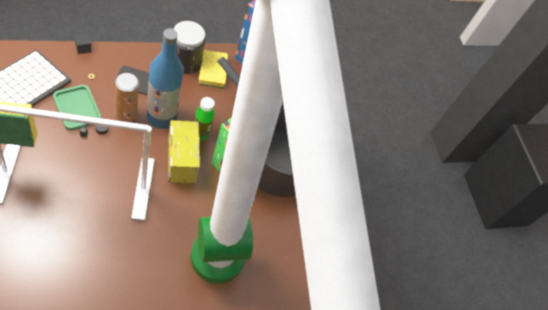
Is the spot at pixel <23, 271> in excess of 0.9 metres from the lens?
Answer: yes
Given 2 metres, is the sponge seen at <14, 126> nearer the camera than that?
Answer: yes
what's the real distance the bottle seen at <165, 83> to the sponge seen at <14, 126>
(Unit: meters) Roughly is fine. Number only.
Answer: 0.3
